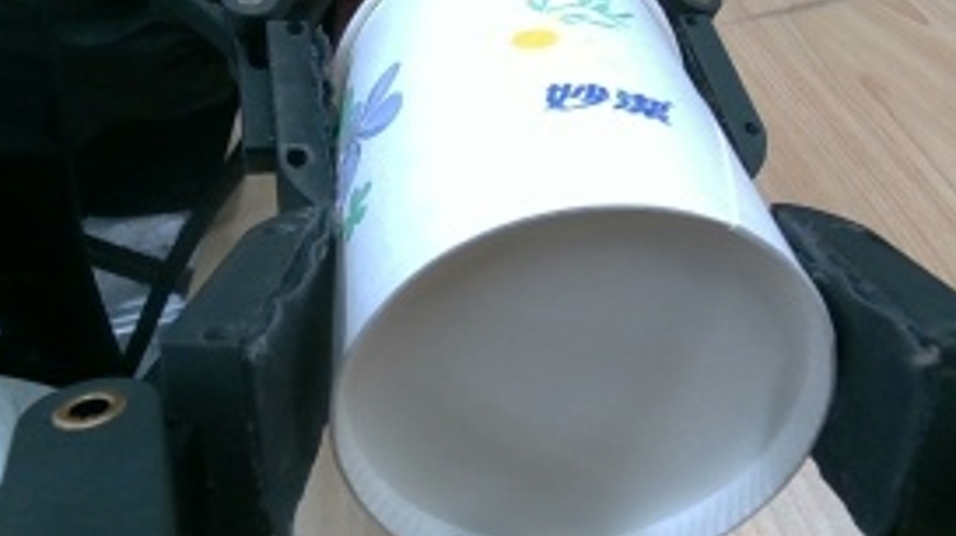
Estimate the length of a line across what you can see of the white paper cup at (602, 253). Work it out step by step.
Real size ≈ 4.5 cm
Edge pixels: (344, 253), (789, 253)
Size in the image = 789 - 344 = 445 px
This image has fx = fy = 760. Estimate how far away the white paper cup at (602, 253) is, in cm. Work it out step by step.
Distance = focal length · real size / size in the image = 760 · 4.5 / 445 = 7.7 cm
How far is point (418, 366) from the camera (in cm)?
7.6
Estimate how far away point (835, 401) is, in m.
0.082
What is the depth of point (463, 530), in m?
0.085
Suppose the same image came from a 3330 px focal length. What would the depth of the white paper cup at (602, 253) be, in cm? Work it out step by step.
Distance = focal length · real size / size in the image = 3330 · 4.5 / 445 = 33.7 cm
